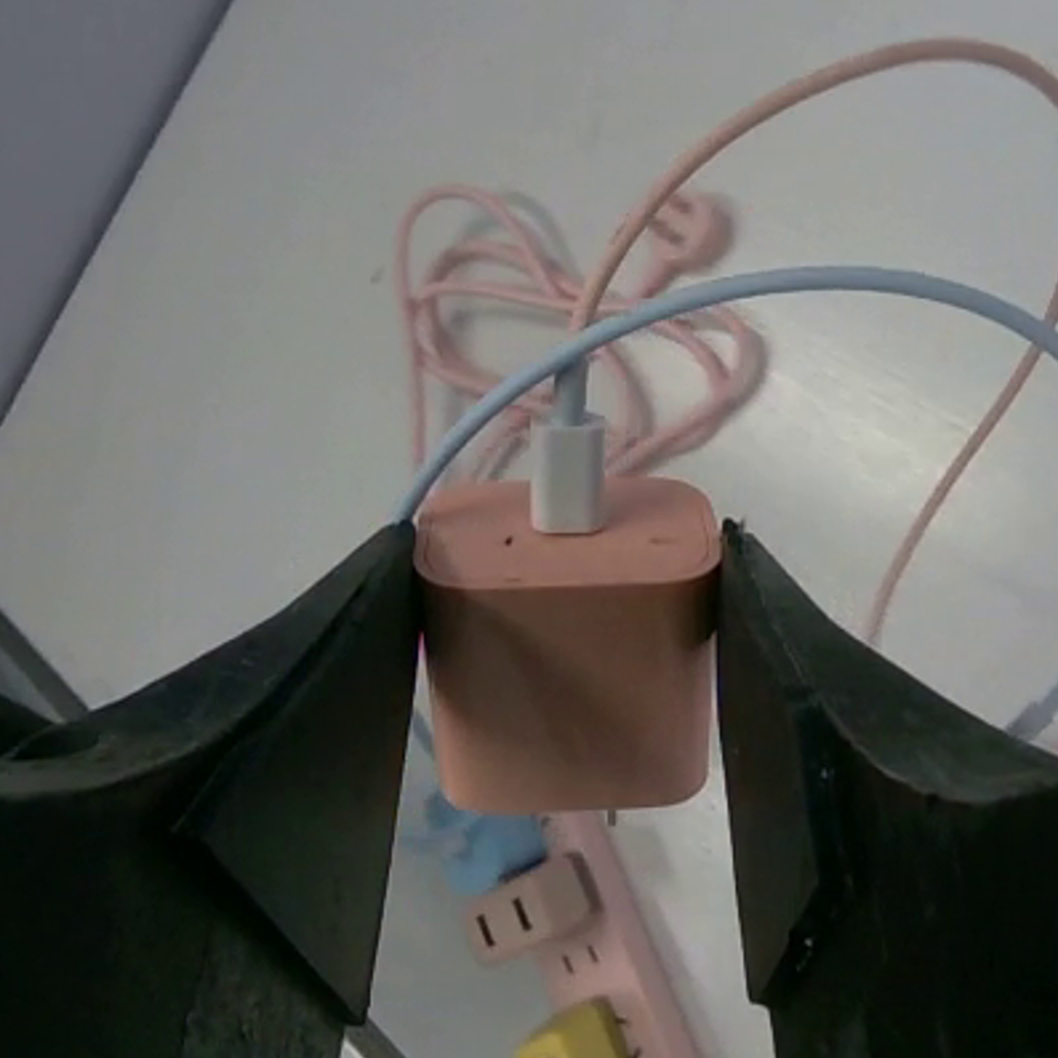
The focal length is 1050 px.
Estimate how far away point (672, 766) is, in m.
0.152
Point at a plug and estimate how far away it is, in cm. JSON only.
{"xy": [544, 904], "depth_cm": 40.6}
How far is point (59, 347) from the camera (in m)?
0.688
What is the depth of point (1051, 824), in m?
0.041
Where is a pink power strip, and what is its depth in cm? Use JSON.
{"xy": [611, 960], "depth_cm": 43.5}
